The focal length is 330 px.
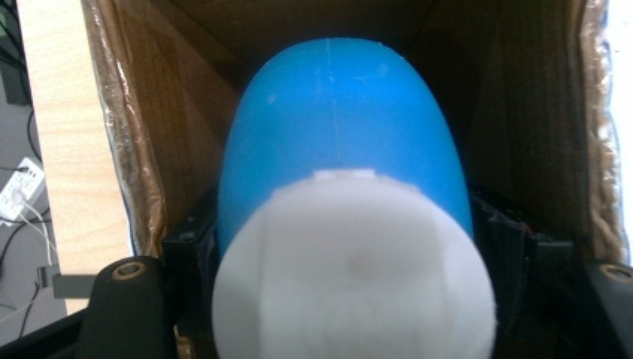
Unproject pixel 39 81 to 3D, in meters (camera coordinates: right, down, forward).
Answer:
(-0.235, -0.083, 0.273)

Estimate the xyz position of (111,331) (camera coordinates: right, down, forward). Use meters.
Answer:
(-0.032, 0.024, 0.050)

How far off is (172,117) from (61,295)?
0.965 ft

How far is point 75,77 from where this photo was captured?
26.8 centimetres

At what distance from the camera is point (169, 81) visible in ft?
0.297

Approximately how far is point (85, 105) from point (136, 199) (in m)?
0.258

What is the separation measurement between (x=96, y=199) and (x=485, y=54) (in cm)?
30.2

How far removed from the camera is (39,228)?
40.88 inches

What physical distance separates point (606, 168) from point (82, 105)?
1.085 feet

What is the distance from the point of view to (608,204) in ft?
0.198

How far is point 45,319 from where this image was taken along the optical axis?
3.489 ft

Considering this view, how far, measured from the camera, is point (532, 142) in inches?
3.06

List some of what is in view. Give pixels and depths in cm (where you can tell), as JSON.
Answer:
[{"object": "brown box walls", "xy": [170, 112], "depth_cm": 8.9}, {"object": "blue bottle", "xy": [344, 126]}, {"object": "white cap", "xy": [351, 269], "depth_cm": 5.6}]

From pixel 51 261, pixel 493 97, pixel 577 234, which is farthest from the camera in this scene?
pixel 51 261

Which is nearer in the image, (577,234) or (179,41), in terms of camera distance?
(577,234)

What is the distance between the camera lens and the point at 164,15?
3.68 inches

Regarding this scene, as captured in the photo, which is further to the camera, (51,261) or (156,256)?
(51,261)

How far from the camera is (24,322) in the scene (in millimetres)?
1073
